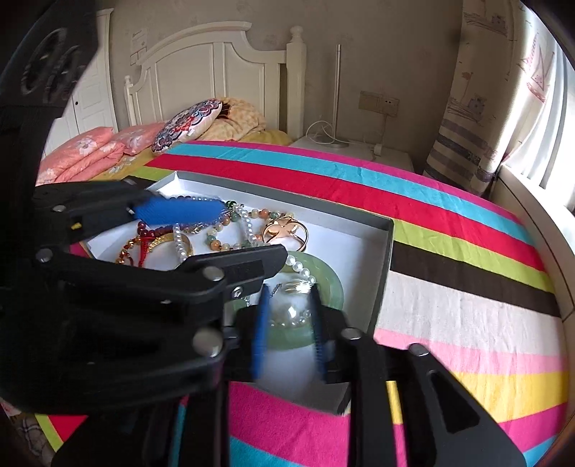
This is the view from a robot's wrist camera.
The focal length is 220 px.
Q1. Which is further off, the point at (120, 193) or the tray located at (390, 230)?
A1. The tray located at (390, 230) is further.

Q2. The point at (180, 388) — depth?
A2. Depth: 4.2 cm.

Q3. How far off is the point at (454, 271) from the point at (124, 109)?
A3. The distance is about 242.4 cm.

Q4. Could you estimate how far the point at (122, 213) is from the camera?
A4. About 9.3 cm from the camera.

